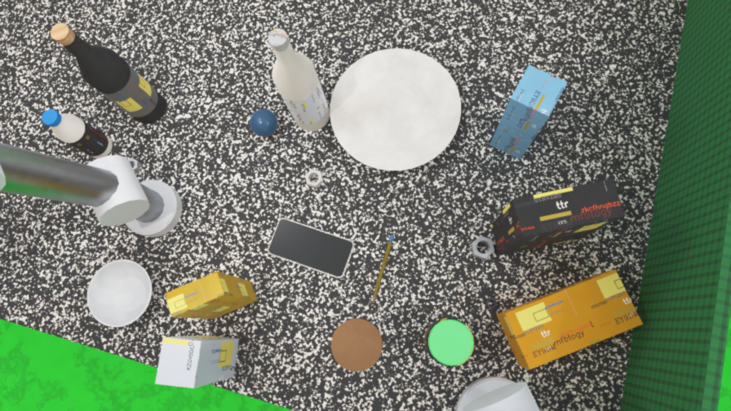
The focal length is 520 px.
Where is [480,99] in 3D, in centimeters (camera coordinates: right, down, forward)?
(23.8, -22.0, 107.7)

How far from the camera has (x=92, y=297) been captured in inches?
39.85

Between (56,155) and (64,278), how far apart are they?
0.270m

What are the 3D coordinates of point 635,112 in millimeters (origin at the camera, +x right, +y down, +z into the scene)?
(542, -187, 1045)

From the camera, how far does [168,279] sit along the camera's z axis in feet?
3.417

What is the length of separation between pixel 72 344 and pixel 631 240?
1.792m

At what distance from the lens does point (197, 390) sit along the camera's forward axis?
69.06 inches

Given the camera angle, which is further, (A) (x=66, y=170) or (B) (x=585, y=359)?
(B) (x=585, y=359)

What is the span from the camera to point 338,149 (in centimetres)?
107.6

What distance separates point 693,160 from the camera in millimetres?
887

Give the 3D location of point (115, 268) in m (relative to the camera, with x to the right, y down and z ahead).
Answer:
(-0.494, 0.125, 1.031)

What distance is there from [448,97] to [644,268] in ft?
1.629

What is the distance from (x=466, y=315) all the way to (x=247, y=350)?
421mm

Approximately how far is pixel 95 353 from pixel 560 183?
5.366ft

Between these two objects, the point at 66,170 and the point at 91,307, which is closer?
the point at 66,170

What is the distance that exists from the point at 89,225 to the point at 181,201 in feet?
0.658

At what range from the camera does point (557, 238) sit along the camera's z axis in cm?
91.0

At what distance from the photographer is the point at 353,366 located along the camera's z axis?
972mm

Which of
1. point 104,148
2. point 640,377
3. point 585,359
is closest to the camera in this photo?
point 640,377

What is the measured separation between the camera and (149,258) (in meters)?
1.054

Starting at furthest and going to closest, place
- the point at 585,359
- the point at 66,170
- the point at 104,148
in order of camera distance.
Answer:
1. the point at 104,148
2. the point at 585,359
3. the point at 66,170

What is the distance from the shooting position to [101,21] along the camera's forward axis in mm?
1191
